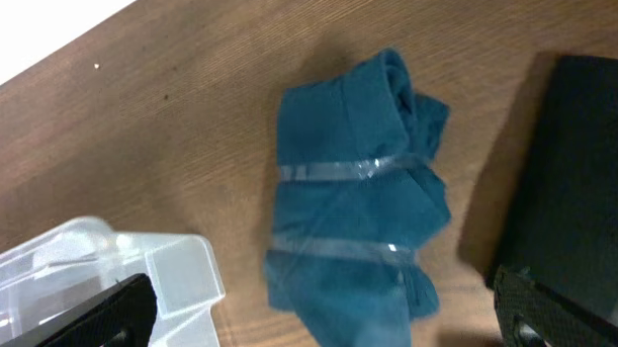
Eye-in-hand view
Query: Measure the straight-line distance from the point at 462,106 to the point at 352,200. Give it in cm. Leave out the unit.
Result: 13.3
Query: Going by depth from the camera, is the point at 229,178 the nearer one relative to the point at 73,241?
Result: nope
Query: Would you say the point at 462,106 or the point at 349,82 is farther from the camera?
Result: point at 462,106
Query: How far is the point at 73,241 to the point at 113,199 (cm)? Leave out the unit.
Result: 16.9
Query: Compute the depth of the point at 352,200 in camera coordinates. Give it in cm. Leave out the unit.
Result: 23.8
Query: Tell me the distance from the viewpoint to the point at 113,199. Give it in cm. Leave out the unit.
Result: 37.1
